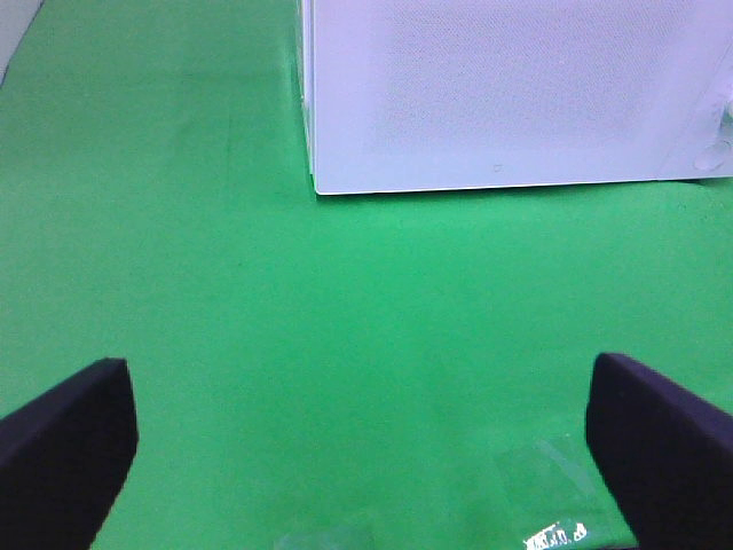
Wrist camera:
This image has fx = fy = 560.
From the camera's viewpoint, the farther of the point at (515, 531) and the point at (608, 342) is the point at (608, 342).
From the viewpoint of this photo, the microwave at (504, 93) is 486 millimetres away.
Along the camera's viewing axis, the point at (718, 199) is 579 millimetres out.
Along the camera's viewing axis, the point at (466, 253) is 510 millimetres out.
Measured point to point, the point at (348, 423) and the point at (456, 393) are 82 millimetres apart.
The point at (348, 423) sits 394 millimetres from the camera.
